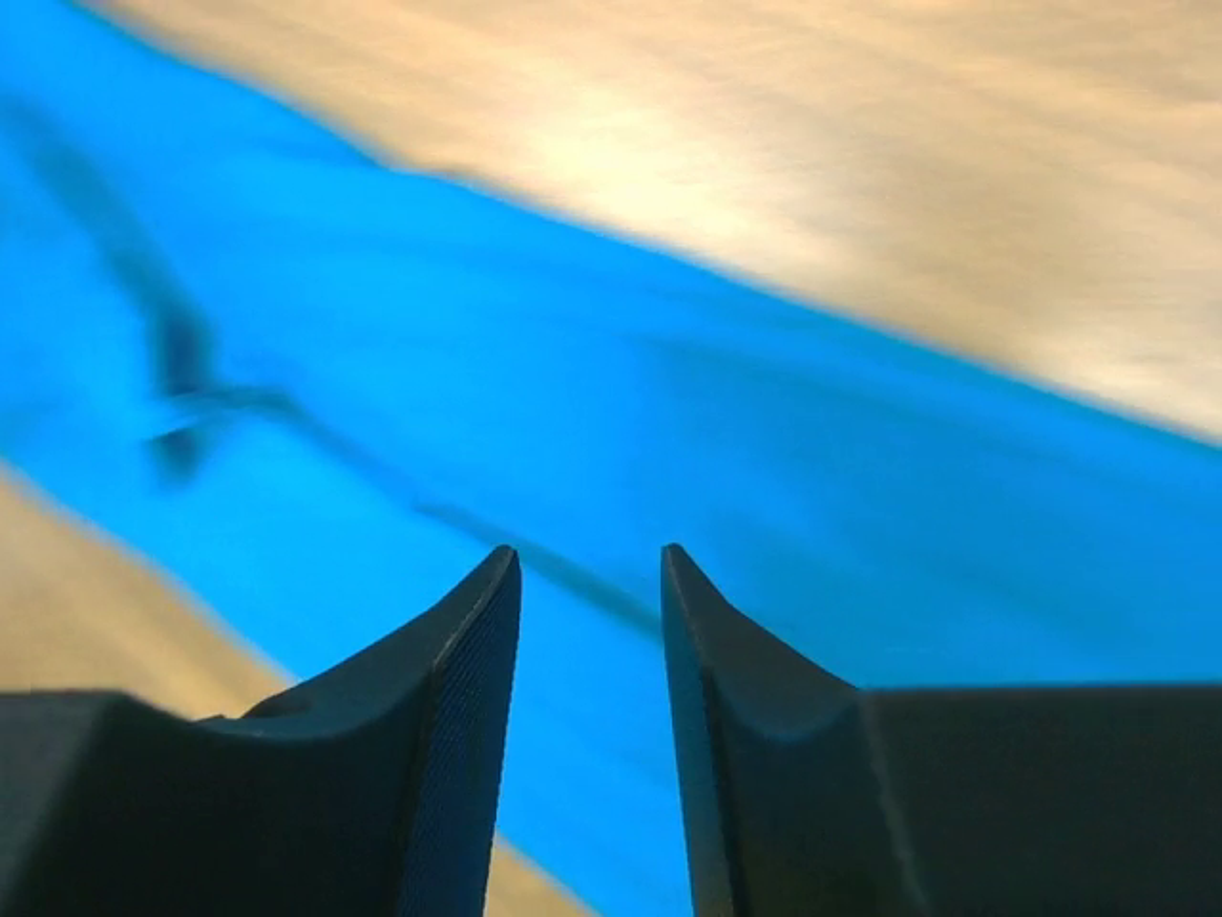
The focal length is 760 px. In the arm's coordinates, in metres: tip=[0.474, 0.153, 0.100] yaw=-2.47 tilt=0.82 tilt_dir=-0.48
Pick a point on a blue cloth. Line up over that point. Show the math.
Blue cloth: pixel (319, 373)
Where the gripper would land: (708, 491)
Error right in the picture ≈ -0.148 m
Error up in the picture ≈ 0.036 m
Picture right, in the arm's axes = (cos(yaw), sin(yaw)) = (cos(-2.47), sin(-2.47)) = (-0.783, -0.622)
Picture up, in the arm's axes = (-sin(yaw), cos(yaw)) = (0.622, -0.783)
Move = error right × picture right + error up × picture up = -0.148 × (-0.783, -0.622) + 0.036 × (0.622, -0.783) = (0.138, 0.064) m
New position = tip + move = (0.474, 0.153) + (0.138, 0.064) = (0.612, 0.217) m
Distance to move = √(0.138² + 0.064²) = 0.152 m
Lined up to begin with (within 0.02 m)? 0.152 ≥ 0.02, so no
